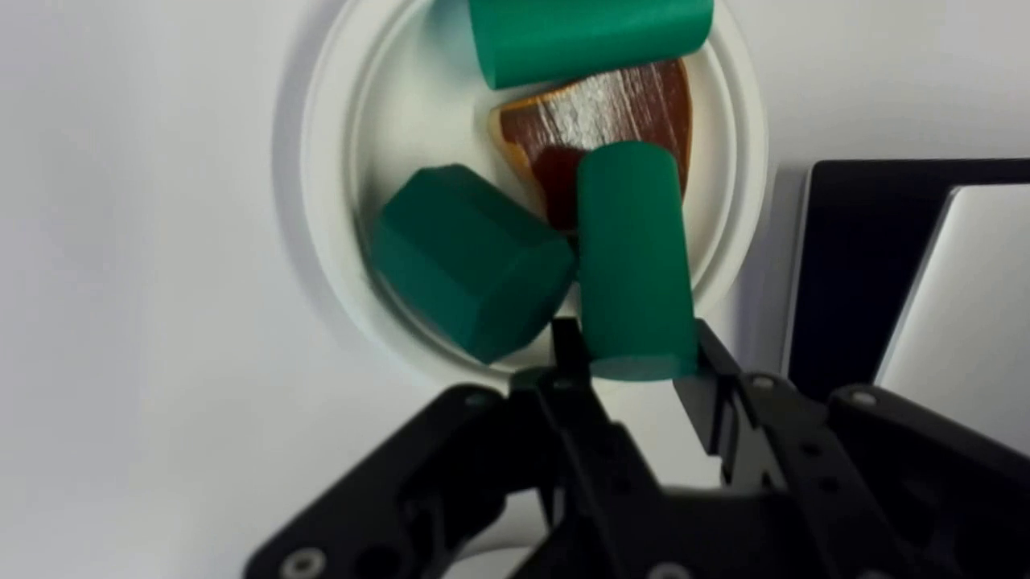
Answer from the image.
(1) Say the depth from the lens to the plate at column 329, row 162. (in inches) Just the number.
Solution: 6.4
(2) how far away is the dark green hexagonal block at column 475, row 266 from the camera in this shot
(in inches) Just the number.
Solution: 5.7
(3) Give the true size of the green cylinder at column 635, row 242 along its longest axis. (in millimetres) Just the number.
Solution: 65
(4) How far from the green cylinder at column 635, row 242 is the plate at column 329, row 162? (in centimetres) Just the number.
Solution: 8.5
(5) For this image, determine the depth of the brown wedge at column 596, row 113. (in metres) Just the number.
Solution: 0.173
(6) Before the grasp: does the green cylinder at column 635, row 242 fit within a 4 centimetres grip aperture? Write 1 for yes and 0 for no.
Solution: 1
